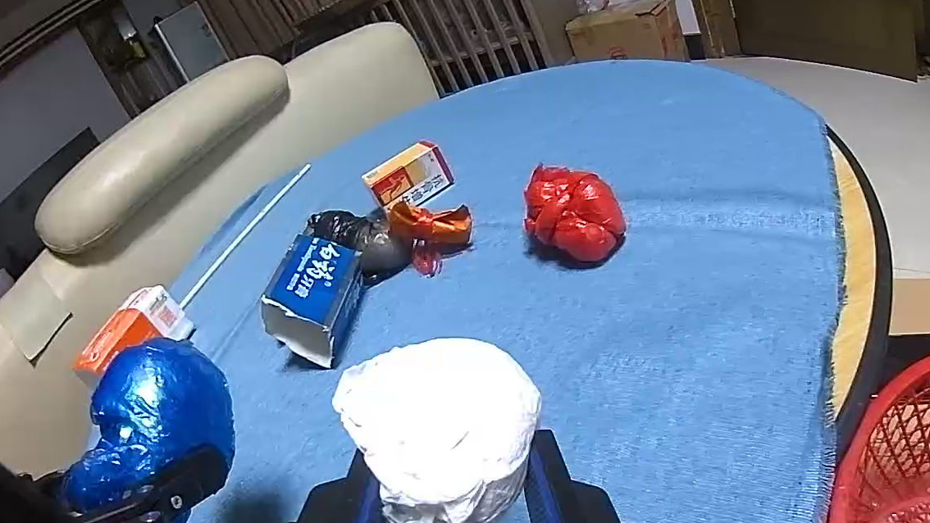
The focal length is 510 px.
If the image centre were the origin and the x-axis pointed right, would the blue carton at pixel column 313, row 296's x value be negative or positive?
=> negative
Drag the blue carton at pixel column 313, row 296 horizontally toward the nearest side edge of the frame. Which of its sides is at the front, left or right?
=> left
